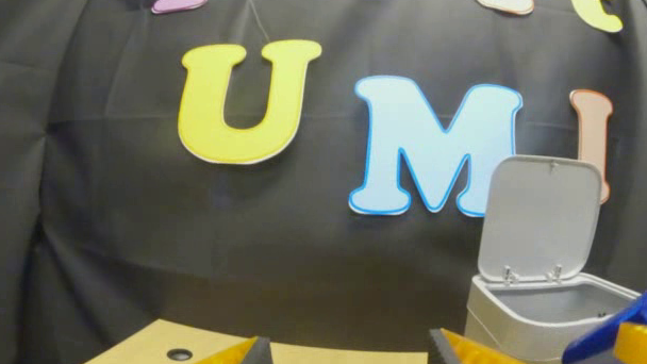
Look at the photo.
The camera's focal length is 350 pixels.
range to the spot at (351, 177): 729mm.
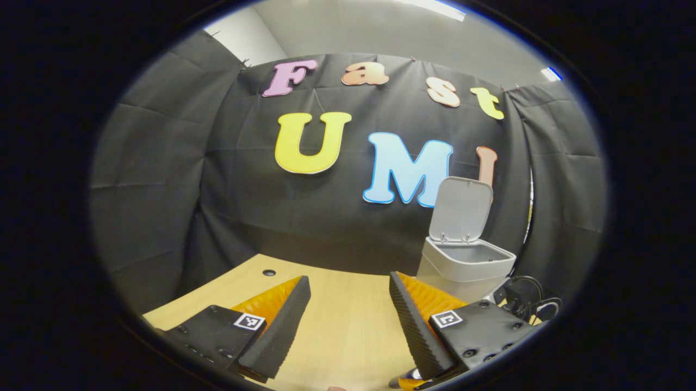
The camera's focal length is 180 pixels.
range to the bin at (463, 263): 272mm.
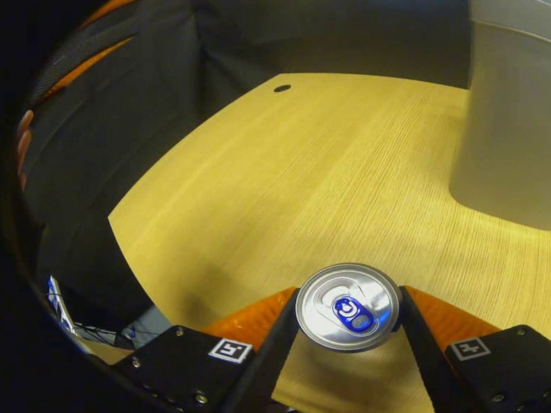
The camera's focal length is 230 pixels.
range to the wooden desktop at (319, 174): 315mm.
